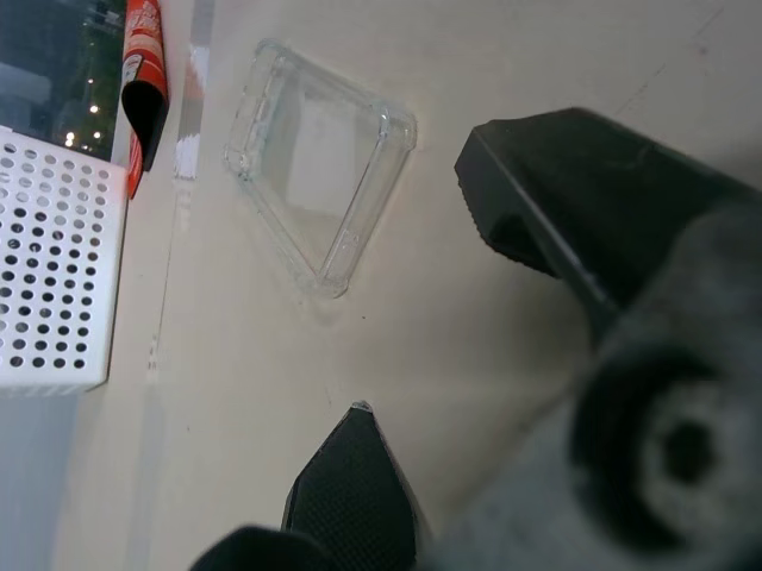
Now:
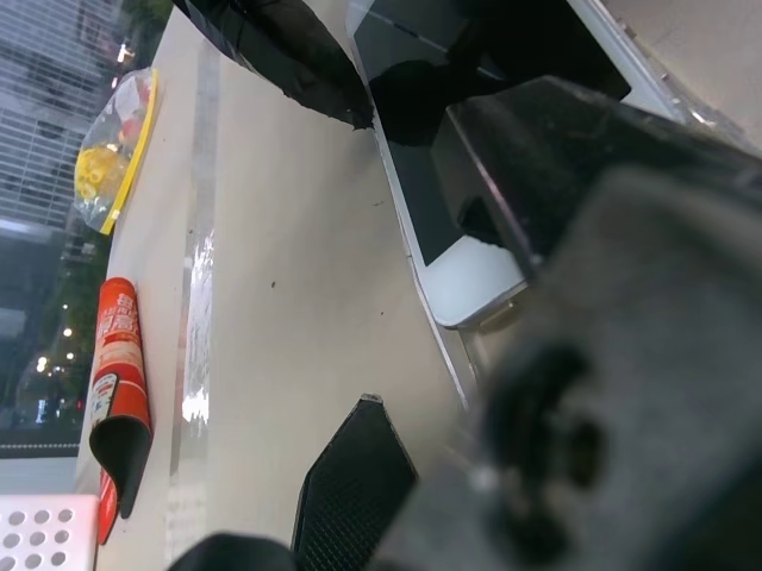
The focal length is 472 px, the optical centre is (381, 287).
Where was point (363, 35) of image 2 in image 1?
out of view
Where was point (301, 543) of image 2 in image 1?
on the gripper
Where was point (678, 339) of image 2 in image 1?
on the gripper
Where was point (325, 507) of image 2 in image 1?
on the gripper
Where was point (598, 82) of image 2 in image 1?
out of view
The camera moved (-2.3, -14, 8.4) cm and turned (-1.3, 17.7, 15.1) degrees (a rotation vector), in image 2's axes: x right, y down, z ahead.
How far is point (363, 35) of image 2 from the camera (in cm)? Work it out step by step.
In image 1: out of view, so can't triangulate
Depth ~ 15.6 cm
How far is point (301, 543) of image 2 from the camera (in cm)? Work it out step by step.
In image 1: it moves with the camera, so can't triangulate
Depth ~ 6.7 cm
